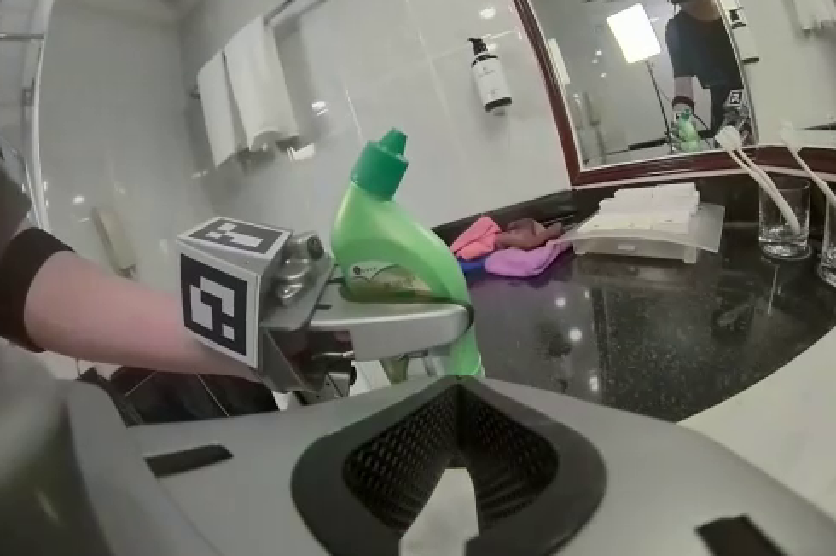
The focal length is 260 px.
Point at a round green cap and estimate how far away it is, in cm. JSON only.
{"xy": [379, 167], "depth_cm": 15.2}
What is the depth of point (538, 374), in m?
0.232
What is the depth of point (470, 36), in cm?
51.5
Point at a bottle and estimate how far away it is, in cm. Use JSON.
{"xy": [490, 79], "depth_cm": 48.2}
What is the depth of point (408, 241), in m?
0.160
